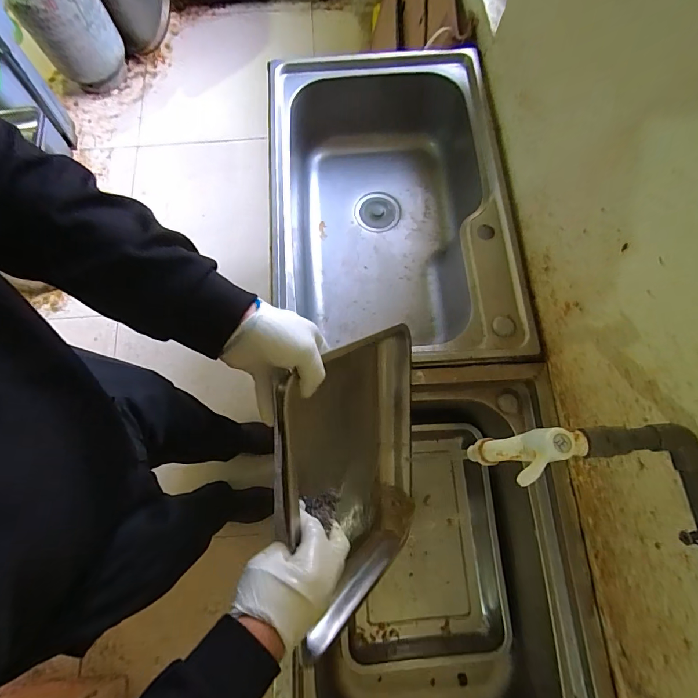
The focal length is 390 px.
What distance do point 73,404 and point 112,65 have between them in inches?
77.39

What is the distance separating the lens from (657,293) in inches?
15.89

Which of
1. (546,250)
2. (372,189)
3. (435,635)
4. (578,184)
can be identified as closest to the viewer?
(578,184)

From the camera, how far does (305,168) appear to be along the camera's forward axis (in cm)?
91.9

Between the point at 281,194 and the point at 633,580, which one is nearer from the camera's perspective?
the point at 633,580

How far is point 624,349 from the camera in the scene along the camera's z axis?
0.452m

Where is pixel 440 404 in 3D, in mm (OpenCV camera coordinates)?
(163, 99, 683)

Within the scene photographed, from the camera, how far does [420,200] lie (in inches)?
36.88

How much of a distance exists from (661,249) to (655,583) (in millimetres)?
373

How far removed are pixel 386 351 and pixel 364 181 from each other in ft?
1.795

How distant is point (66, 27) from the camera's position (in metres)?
1.486

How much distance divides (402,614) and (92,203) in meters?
0.777

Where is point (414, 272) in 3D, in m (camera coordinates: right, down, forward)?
(0.150, -0.176, 0.886)

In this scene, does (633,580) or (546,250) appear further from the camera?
(546,250)

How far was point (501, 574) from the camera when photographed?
0.717 metres

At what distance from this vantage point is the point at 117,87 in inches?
69.67

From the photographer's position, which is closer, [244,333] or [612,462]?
[244,333]

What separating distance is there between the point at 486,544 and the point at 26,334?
81.0 cm

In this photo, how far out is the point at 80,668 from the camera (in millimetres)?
1158

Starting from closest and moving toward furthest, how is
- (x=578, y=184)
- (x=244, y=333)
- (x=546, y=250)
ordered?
(x=244, y=333) → (x=578, y=184) → (x=546, y=250)

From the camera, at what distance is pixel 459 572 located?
72.2cm

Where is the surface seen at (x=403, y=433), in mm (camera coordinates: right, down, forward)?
(91, 142, 647)

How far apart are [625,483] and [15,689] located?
1559 mm
